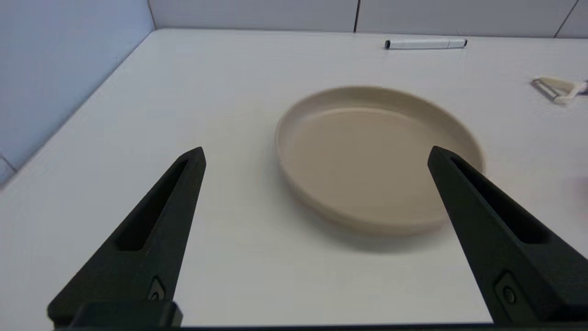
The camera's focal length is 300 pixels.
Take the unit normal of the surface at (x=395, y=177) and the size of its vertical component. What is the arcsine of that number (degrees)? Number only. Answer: 88
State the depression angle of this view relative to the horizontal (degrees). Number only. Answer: 44
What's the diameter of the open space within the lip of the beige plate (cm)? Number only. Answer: 20
